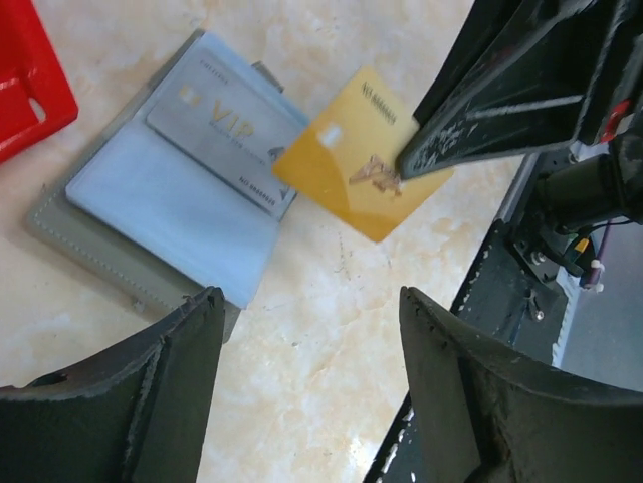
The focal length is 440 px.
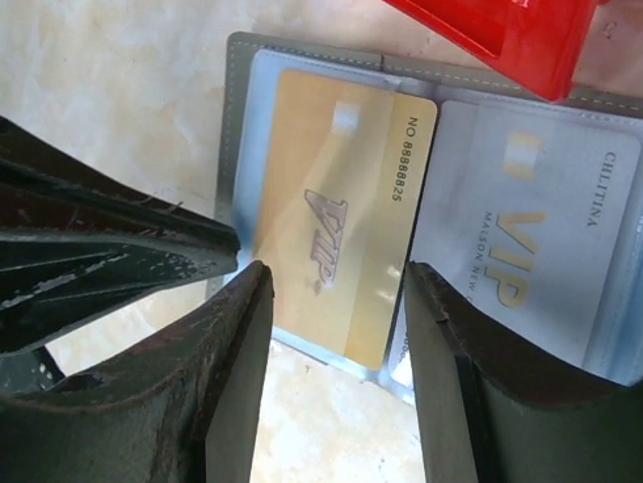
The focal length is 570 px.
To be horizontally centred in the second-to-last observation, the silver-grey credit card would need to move right.
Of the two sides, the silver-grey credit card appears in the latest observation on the right.
